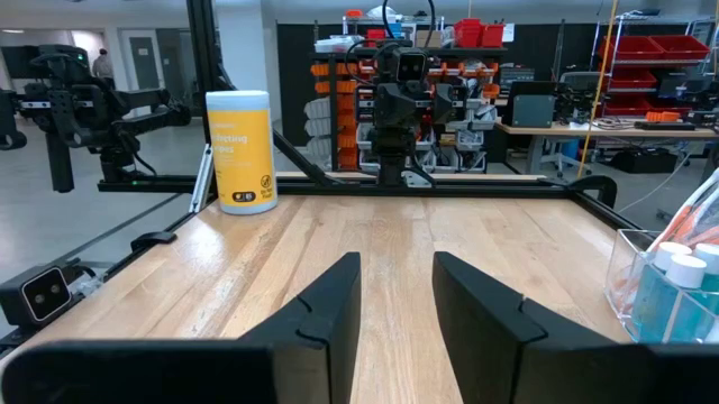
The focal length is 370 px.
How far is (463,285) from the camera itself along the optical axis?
8.1 cm

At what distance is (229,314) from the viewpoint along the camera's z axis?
38.7 centimetres

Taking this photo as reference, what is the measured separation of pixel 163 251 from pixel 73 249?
2.518 m

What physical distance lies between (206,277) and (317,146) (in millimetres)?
2480

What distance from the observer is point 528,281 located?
0.446 m

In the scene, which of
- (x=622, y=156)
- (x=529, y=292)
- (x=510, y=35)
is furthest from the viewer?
(x=510, y=35)

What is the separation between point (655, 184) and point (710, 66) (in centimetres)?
175.7

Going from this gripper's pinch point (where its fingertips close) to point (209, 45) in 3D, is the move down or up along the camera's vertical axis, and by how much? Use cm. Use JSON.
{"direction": "up", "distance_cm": 31.3}

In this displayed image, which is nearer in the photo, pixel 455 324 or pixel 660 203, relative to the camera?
pixel 455 324

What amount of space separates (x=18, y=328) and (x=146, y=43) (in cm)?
551.5

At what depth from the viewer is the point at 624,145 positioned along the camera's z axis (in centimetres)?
389.0

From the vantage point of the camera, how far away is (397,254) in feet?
1.691

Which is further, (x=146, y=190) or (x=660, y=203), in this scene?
(x=660, y=203)

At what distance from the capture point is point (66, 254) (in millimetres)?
2360

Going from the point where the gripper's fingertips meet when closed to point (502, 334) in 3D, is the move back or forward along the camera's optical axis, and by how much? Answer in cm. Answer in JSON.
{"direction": "back", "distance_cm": 4.5}

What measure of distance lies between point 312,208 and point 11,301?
1.429 feet

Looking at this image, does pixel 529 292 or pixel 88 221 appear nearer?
pixel 529 292

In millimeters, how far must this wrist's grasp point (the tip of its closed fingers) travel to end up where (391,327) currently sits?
281

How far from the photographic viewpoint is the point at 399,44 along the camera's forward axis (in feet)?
2.019

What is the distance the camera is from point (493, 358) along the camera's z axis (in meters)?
0.067

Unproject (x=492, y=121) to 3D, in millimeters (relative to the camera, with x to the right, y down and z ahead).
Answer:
(800, -495, 2186)

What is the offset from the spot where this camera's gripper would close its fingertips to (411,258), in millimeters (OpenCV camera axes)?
(61, 59, 395)

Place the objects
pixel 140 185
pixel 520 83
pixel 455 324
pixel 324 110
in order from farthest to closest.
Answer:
1. pixel 324 110
2. pixel 520 83
3. pixel 140 185
4. pixel 455 324

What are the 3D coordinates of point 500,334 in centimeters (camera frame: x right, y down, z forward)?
(2.5, 2.4, 6.4)

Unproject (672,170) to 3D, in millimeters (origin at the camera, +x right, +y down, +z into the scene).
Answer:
(3215, -344, 3689)

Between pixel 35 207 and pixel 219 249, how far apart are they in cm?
374.6

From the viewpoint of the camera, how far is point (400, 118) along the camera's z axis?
1.813ft
